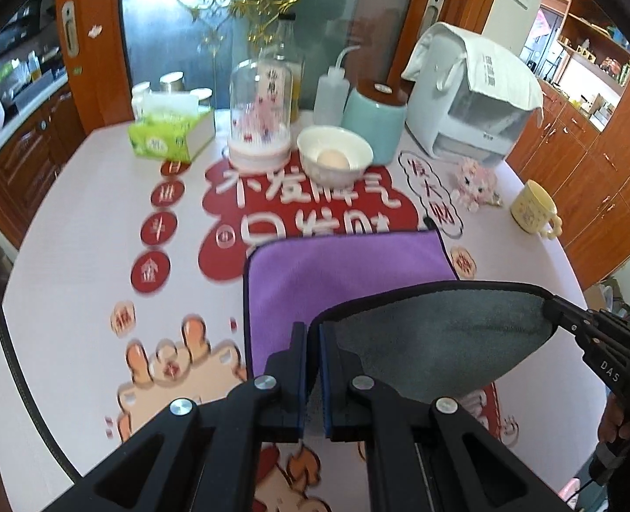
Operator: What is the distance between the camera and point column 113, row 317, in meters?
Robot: 0.246 meters
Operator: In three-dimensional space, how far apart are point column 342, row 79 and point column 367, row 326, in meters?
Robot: 0.479 meters
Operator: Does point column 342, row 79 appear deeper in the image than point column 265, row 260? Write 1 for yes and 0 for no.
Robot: 1
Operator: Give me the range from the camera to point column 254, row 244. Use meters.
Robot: 0.332 meters
